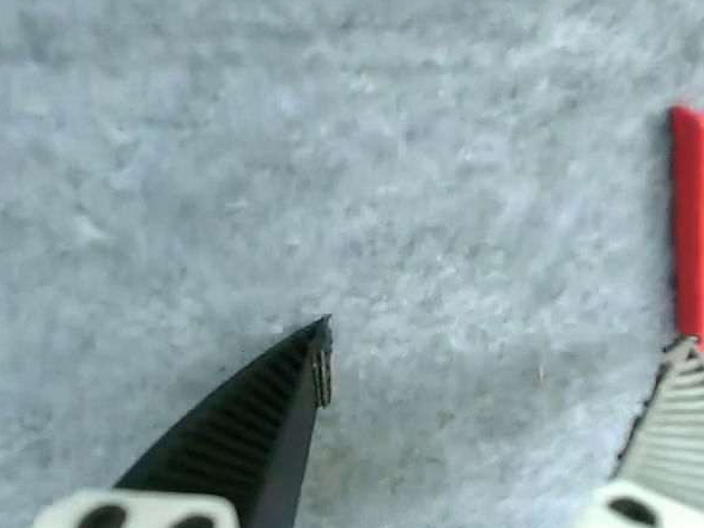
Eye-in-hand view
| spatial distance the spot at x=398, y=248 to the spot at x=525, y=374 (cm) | 5 |
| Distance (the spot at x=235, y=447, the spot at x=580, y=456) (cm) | 12 |
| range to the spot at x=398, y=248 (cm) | 11 |
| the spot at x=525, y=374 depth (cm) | 14 |
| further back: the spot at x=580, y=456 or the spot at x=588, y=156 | spot at x=580, y=456 |
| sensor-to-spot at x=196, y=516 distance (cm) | 7 |
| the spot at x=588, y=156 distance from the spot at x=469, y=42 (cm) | 3 |
